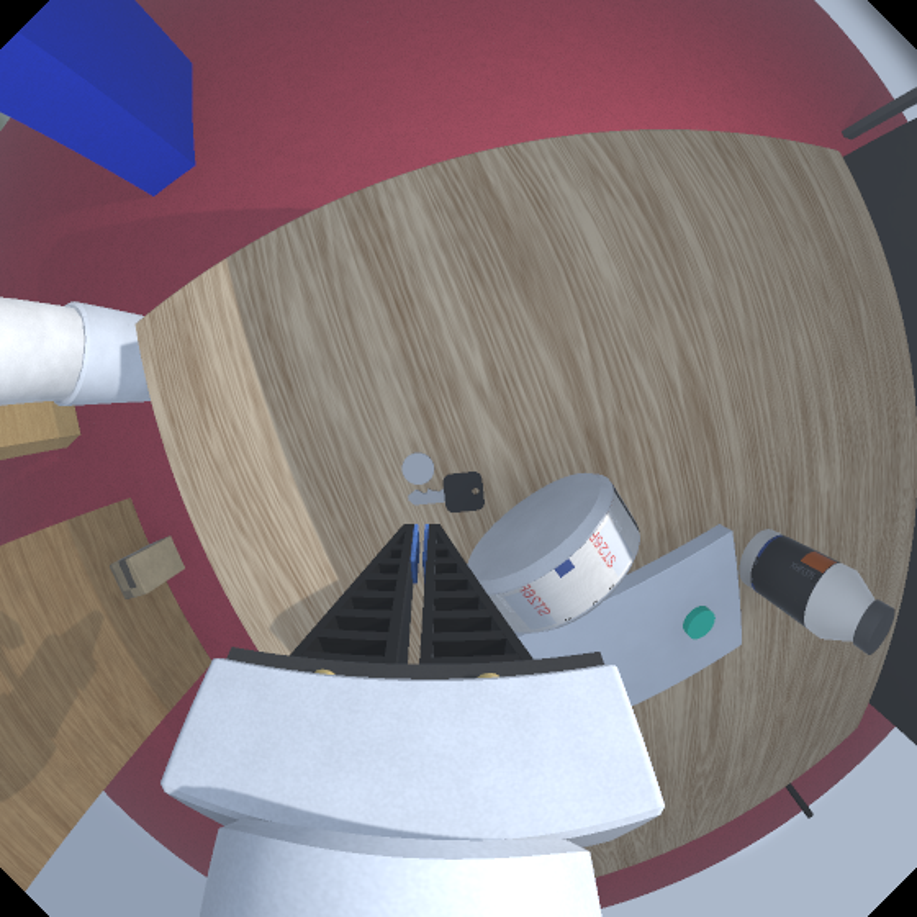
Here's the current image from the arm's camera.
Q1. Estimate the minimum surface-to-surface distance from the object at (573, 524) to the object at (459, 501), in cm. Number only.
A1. 1.2

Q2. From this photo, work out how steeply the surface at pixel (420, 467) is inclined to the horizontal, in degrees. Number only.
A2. 0

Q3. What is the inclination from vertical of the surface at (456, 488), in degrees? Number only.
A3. 90

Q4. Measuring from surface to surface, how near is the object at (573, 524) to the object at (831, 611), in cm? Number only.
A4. 13.5

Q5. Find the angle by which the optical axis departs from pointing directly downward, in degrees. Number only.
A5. 8

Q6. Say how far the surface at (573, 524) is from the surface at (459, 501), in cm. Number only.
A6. 8.5

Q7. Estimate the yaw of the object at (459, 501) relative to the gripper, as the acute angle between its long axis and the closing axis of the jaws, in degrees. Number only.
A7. 5

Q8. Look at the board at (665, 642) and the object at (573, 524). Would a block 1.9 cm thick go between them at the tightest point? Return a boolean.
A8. True

